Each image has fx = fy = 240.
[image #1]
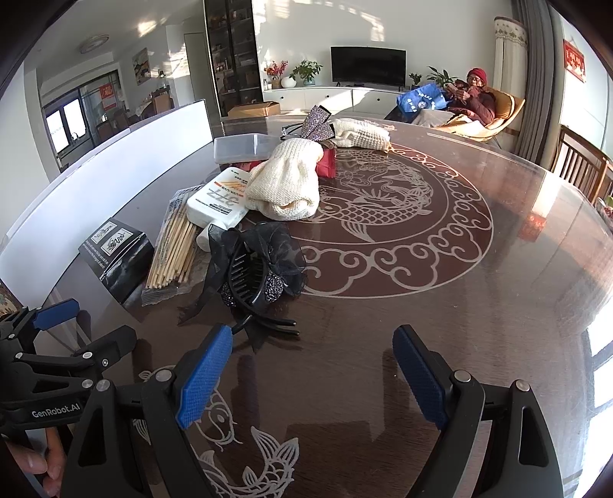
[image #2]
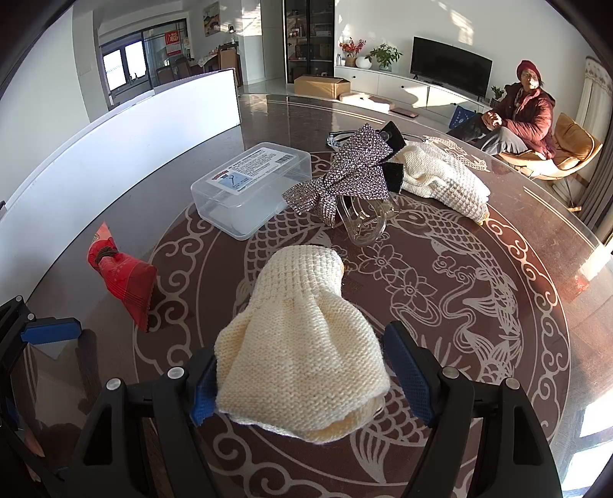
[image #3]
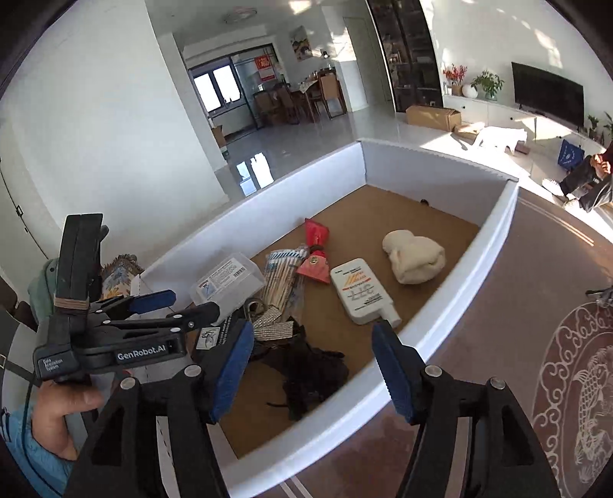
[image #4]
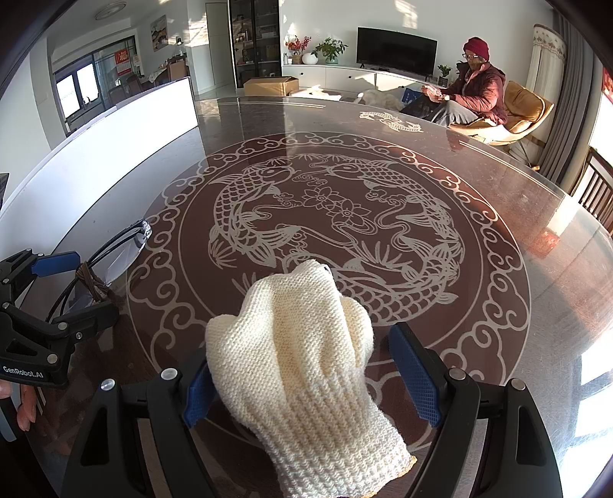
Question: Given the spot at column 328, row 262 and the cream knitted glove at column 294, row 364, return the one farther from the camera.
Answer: spot at column 328, row 262

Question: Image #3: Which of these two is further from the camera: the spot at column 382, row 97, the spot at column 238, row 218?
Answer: spot at column 382, row 97

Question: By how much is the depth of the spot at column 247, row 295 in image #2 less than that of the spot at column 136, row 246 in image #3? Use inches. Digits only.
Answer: 66.4

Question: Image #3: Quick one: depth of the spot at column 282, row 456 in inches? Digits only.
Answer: 3.9

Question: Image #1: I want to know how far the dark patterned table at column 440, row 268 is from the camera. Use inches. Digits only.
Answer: 6.7

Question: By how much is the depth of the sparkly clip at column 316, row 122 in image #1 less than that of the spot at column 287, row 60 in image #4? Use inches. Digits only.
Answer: 82.8

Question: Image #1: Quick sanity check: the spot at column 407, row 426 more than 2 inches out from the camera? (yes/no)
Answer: Yes

